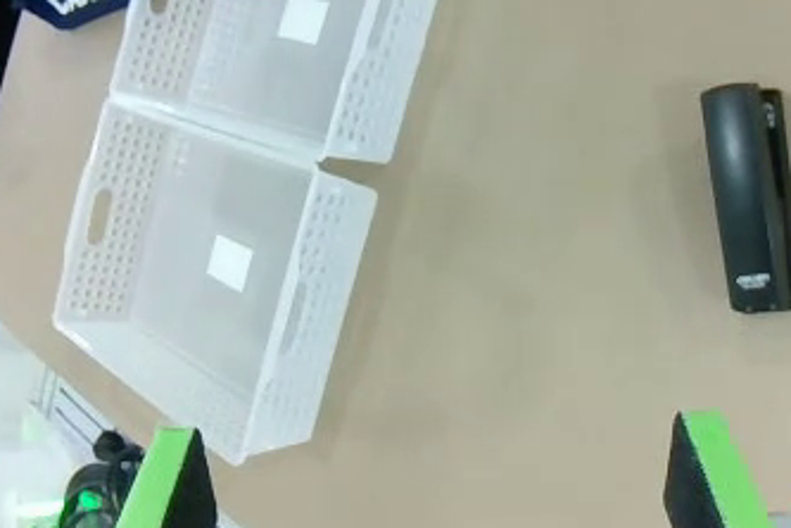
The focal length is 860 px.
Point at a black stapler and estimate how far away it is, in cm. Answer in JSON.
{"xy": [744, 112], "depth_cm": 40.5}
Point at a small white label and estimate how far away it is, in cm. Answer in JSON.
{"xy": [307, 13], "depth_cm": 68.6}
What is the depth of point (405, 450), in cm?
56.7
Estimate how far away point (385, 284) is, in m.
0.597
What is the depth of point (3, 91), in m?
1.036
